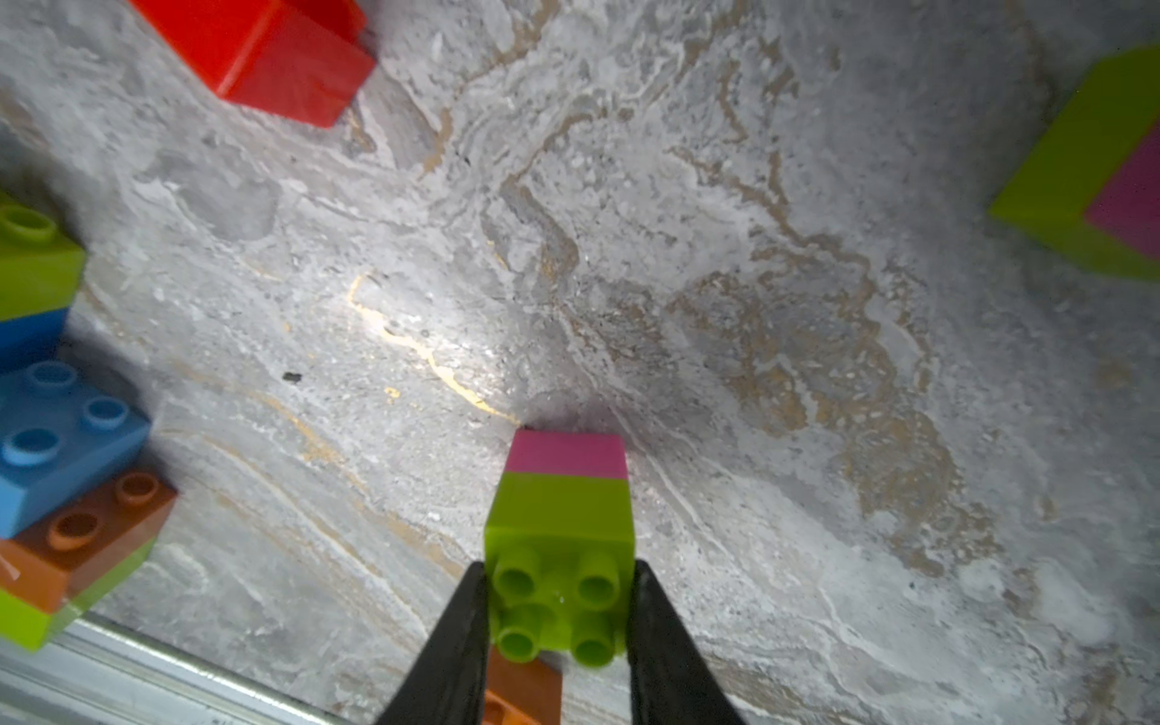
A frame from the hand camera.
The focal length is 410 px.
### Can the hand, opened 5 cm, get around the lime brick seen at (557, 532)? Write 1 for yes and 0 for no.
1

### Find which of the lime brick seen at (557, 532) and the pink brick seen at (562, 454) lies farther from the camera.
pink brick

